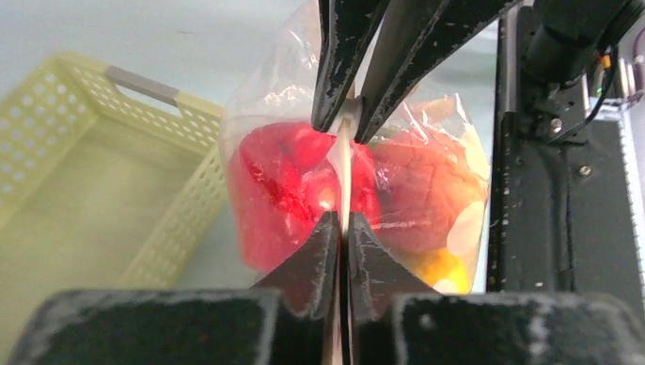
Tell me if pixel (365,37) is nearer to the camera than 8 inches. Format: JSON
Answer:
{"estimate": true}
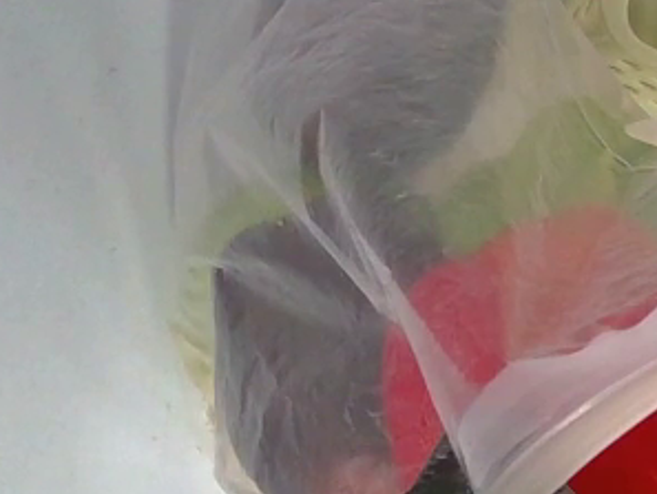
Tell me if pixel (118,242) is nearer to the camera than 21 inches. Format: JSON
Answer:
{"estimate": true}
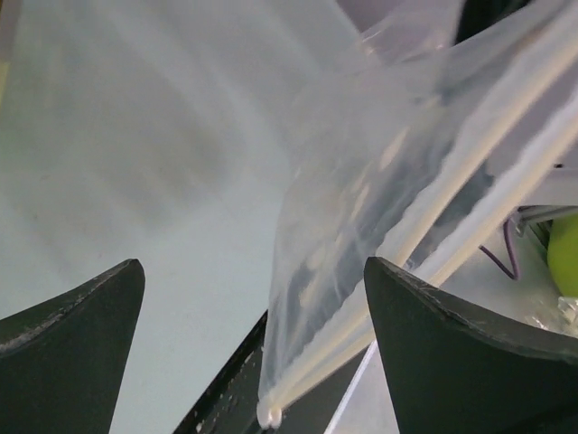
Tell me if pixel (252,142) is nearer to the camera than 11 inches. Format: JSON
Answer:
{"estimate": false}
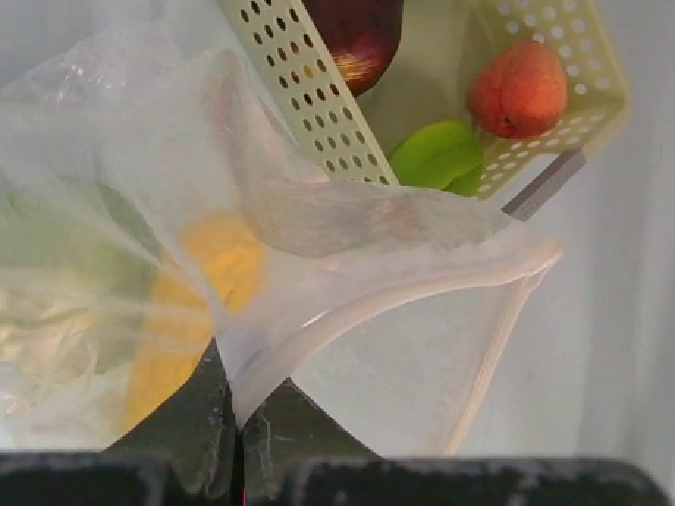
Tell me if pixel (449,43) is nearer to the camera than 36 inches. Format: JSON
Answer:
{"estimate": true}
